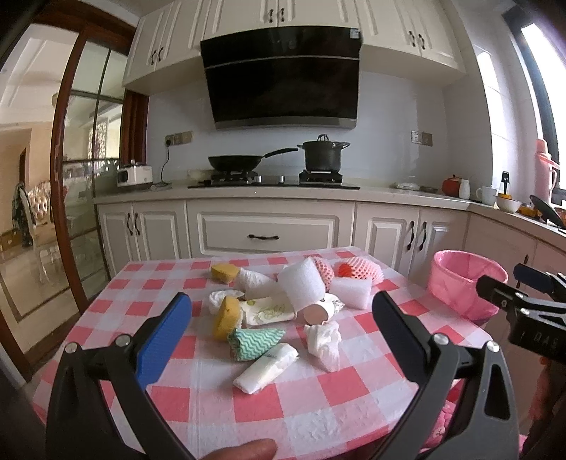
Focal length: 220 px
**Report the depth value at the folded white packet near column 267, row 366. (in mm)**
240 mm

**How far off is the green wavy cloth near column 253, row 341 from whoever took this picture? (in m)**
0.272 m

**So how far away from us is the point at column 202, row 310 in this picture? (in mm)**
398 mm

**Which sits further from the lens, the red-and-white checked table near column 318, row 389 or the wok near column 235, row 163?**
the wok

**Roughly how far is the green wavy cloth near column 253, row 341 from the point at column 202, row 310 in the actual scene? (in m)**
0.175 m

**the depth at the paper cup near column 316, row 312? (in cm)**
35.2 cm

